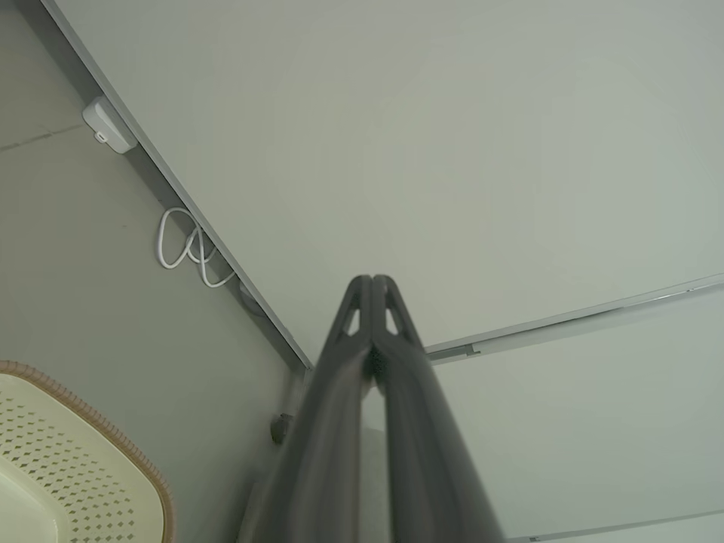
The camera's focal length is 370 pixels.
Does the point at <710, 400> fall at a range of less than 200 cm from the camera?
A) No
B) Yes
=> B
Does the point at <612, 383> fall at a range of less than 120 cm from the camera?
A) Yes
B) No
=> A
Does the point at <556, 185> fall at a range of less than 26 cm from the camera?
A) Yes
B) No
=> B
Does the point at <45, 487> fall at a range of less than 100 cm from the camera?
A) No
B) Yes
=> B
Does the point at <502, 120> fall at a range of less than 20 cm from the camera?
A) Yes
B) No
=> B
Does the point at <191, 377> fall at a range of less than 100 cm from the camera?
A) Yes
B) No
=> A
